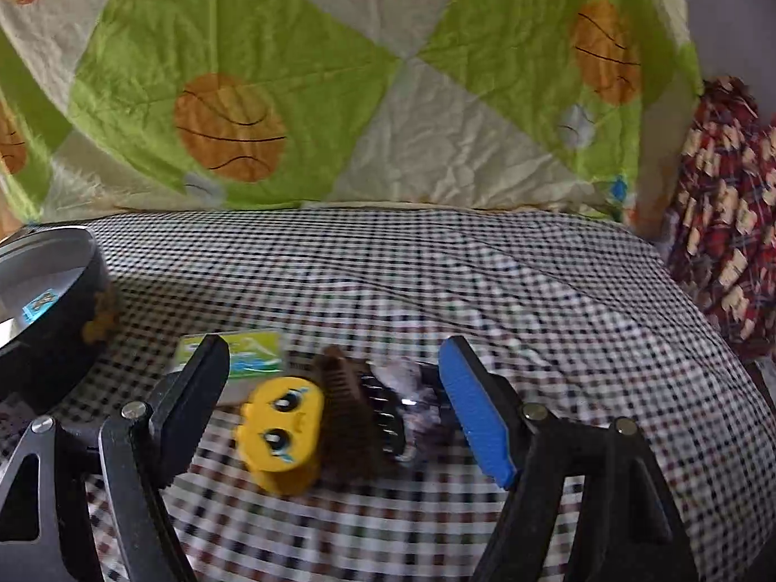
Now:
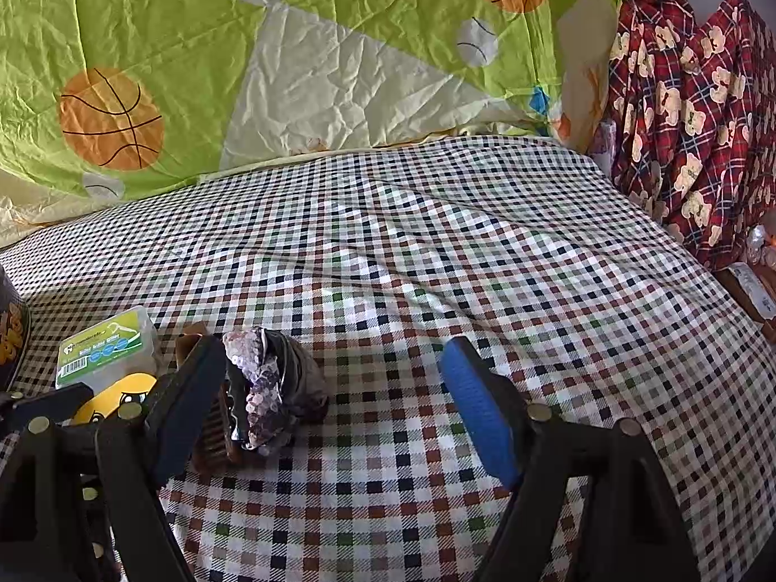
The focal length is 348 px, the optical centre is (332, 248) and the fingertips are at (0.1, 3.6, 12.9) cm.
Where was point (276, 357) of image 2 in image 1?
[430, 385]
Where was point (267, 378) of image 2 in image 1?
[426, 402]
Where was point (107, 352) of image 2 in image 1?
[236, 367]
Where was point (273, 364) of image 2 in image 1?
[430, 391]
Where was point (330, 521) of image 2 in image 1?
[456, 524]
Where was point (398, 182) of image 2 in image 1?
[498, 247]
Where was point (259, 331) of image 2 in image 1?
[411, 362]
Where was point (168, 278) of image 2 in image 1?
[286, 296]
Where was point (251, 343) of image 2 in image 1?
[406, 372]
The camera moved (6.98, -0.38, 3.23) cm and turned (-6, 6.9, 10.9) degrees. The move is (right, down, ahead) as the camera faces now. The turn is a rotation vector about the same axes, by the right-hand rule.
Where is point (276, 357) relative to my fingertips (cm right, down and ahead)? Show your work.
Same point in image 1: (430, 385)
Lens distortion: too large to triangulate
Estimated depth ≈ 15.7 cm
Right of the camera ≈ -2.7 cm
Down from the camera ≈ 5.2 cm
From the fingertips = (right, down, depth) - fingertips = (-2.7, 5.2, 15.7) - (0.1, 3.6, 12.9) = (-2.8, 1.6, 2.8) cm
Would the fingertips close on that exact spot? no
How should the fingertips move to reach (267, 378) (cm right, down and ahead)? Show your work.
Same point in image 1: (426, 402)
Lens distortion: too large to triangulate
Estimated depth ≈ 14.6 cm
Right of the camera ≈ -3.0 cm
Down from the camera ≈ 5.9 cm
From the fingertips = (right, down, depth) - fingertips = (-3.0, 5.9, 14.6) - (0.1, 3.6, 12.9) = (-3.1, 2.3, 1.7) cm
Would the fingertips close on that exact spot? no
